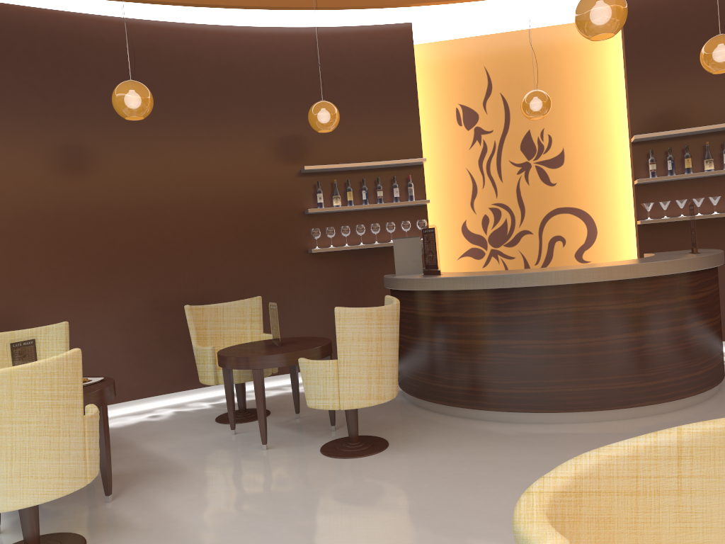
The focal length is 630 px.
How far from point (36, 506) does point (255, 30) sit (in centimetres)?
514

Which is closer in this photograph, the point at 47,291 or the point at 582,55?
the point at 47,291

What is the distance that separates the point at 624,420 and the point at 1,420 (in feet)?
12.6

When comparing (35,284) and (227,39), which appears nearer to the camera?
(35,284)

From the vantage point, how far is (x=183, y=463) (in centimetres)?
433

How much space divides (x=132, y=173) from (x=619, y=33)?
565cm

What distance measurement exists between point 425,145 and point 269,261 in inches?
98.3

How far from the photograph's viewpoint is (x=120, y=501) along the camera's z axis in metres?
3.73

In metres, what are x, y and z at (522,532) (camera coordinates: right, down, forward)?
(0.19, 0.31, 0.75)

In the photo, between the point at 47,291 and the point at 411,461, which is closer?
the point at 411,461

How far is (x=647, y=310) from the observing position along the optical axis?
14.5ft

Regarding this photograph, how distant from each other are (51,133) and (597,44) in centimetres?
599

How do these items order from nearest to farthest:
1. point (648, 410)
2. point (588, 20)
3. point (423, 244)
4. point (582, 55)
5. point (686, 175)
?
point (588, 20) → point (648, 410) → point (423, 244) → point (686, 175) → point (582, 55)

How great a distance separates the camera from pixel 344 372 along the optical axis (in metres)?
3.98

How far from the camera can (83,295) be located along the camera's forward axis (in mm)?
5856

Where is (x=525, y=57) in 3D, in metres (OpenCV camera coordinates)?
(1.94, -2.55, 7.47)

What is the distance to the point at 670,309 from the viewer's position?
4.49 meters

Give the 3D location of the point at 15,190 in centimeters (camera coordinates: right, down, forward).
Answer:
(-307, -72, 556)

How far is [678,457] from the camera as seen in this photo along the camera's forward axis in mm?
1098

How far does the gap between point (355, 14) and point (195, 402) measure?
14.4 feet

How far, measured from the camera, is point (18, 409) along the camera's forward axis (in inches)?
108

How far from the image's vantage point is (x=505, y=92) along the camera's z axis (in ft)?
24.7

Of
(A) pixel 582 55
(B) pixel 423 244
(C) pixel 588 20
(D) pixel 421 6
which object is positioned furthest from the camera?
(A) pixel 582 55
